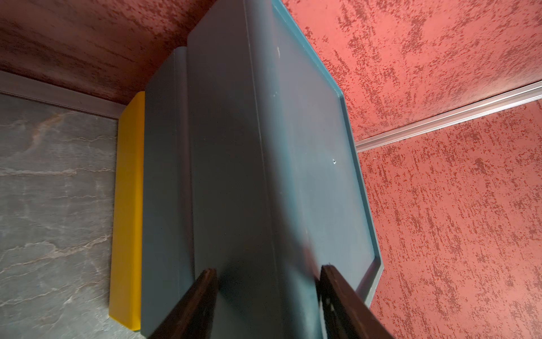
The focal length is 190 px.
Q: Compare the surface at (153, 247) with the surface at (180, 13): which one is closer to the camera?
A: surface at (153, 247)
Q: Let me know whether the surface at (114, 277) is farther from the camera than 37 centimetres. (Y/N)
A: N.
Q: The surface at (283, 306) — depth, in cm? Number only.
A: 7.3
